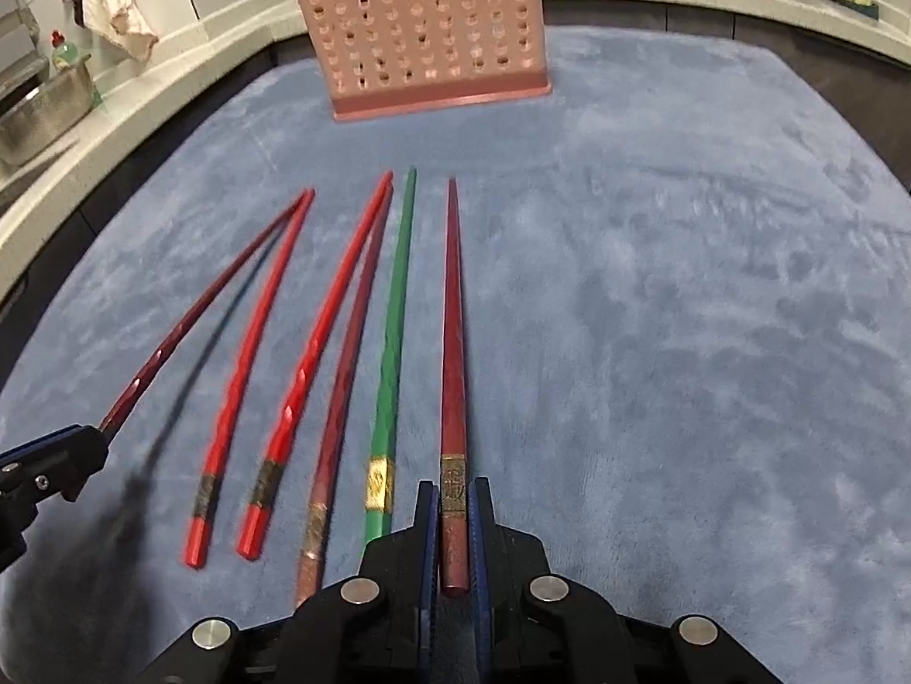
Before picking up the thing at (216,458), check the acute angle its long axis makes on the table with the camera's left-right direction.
74 deg.
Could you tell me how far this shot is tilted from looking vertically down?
40 deg.
